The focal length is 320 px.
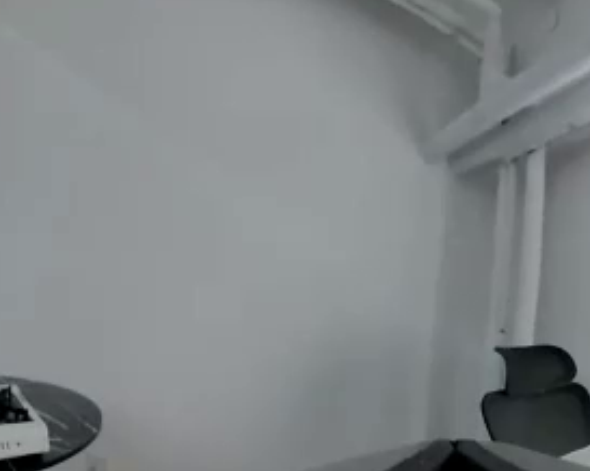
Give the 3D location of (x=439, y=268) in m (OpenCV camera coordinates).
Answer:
(0.771, 0.176, 1.661)

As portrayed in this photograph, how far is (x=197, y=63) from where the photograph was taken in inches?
65.31

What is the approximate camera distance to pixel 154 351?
4.553 ft

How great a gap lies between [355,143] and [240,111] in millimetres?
583

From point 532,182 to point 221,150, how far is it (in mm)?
1452

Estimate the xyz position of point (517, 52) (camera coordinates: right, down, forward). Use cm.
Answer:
(127.1, -125.2, 164.5)

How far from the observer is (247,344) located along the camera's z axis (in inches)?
57.01

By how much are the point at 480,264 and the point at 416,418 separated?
98.4cm

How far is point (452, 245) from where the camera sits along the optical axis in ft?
5.583

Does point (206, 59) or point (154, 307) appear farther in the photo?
point (206, 59)

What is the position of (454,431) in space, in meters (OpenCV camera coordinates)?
(0.805, 1.108, 1.469)

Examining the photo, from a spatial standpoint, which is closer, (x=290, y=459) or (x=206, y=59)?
(x=290, y=459)

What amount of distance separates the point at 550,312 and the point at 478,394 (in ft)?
2.369

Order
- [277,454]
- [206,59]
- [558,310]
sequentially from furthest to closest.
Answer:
1. [206,59]
2. [277,454]
3. [558,310]

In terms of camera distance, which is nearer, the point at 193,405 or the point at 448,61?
the point at 193,405

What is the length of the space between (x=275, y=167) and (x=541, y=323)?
4.846 feet

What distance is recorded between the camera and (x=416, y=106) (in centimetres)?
184.1

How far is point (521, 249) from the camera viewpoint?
120.4cm

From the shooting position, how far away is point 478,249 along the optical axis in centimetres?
172.7

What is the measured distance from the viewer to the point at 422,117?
6.013 feet

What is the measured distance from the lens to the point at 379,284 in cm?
158.9

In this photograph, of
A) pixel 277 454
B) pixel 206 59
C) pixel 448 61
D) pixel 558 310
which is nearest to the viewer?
pixel 558 310

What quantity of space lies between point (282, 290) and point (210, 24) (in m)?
1.406
